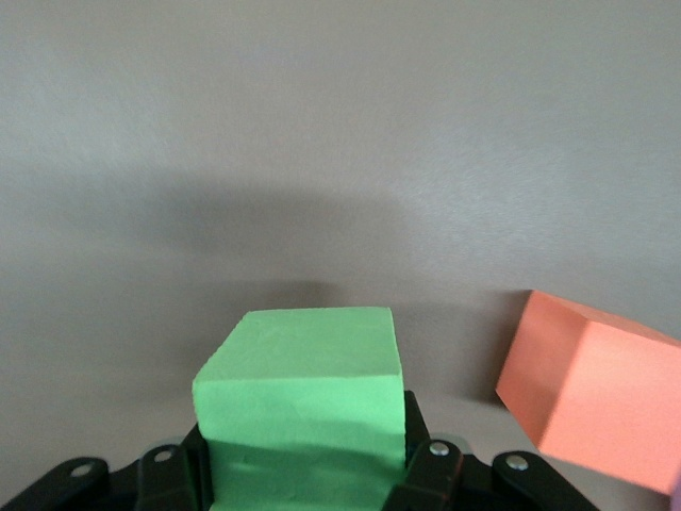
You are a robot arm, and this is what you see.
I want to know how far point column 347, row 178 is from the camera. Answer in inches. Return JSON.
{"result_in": 8.7}
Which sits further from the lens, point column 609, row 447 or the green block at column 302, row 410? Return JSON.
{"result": "point column 609, row 447"}
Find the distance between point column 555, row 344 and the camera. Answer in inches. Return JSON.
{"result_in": 7.3}
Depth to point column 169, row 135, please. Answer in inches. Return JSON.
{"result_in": 8.8}
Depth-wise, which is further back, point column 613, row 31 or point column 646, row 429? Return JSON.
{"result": "point column 613, row 31"}
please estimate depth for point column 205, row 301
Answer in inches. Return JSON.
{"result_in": 9.1}
